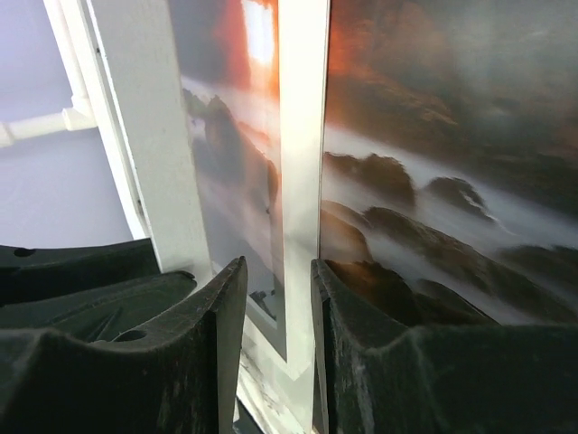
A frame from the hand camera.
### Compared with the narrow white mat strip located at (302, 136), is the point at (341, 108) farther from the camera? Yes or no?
no

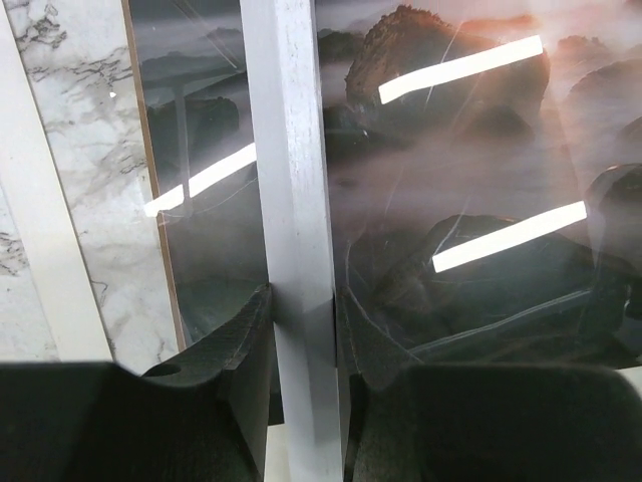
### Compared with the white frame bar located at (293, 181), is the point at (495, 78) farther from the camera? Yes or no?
yes

